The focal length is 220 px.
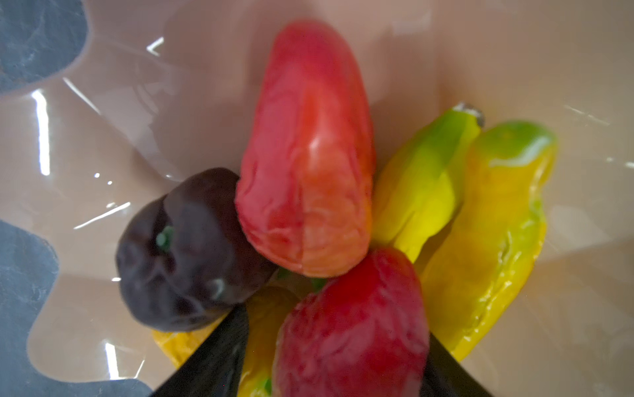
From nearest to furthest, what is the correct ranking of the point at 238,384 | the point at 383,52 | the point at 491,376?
the point at 383,52, the point at 238,384, the point at 491,376

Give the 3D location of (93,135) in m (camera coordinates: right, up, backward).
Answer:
(-0.082, 0.019, -0.080)

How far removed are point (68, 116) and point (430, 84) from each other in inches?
4.56

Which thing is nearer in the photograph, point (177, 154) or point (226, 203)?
point (226, 203)

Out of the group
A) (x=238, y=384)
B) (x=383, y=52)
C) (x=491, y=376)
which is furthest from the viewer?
(x=491, y=376)

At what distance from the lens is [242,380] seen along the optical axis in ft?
0.28

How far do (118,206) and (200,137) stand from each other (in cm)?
5.1

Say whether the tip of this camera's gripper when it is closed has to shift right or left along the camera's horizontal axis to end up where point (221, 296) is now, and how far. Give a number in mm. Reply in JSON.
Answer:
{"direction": "left", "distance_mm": 31}

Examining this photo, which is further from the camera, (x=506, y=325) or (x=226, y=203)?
(x=506, y=325)

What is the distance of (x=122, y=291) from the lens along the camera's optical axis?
74mm

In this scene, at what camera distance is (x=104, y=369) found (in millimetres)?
118

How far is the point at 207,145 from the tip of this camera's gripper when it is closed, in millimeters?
84

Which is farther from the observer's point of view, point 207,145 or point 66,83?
point 207,145

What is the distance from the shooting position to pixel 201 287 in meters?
0.07

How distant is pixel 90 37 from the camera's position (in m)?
0.06

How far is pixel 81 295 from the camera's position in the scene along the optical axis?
10.9cm

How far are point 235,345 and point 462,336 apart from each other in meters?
0.08

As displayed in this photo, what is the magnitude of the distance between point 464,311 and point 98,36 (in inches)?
5.23

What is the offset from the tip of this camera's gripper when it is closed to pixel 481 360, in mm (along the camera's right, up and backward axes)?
(82, -29, -18)

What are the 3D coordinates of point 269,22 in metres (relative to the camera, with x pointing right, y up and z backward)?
(-0.014, 0.044, -0.061)

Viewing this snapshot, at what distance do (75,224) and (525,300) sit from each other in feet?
0.64

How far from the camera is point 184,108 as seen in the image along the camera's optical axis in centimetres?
8.2

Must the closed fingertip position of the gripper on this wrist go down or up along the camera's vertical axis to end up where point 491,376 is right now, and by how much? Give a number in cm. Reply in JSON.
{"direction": "down", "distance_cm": 3.5}

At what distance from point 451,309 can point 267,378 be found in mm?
72

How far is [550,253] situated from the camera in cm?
8.2

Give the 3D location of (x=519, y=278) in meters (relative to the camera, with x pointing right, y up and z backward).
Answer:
(0.060, -0.024, -0.067)

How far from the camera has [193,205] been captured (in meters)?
0.07
